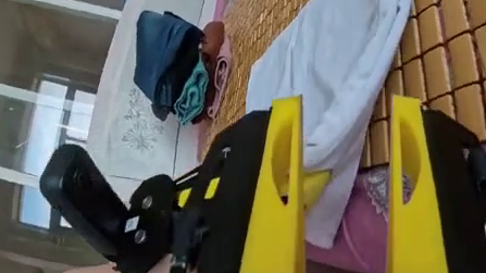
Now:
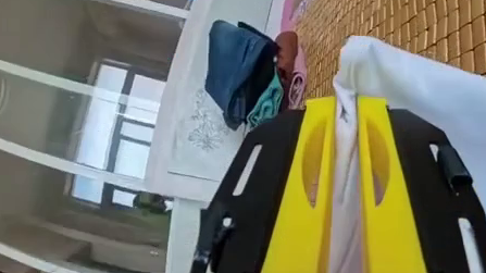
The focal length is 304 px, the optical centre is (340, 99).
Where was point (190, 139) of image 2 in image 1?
[124, 140]
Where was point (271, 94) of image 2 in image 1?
[196, 79]
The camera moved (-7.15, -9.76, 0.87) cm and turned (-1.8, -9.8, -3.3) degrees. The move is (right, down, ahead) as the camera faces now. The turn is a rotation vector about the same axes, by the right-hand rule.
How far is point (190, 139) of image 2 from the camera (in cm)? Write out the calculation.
Same point in image 1: (124, 140)
Lens distortion: too large to triangulate
Depth by eye ≈ 131.3 cm
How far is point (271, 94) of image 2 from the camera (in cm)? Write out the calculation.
Same point in image 1: (196, 79)
Lens distortion: too large to triangulate
Depth by eye ≈ 94.3 cm
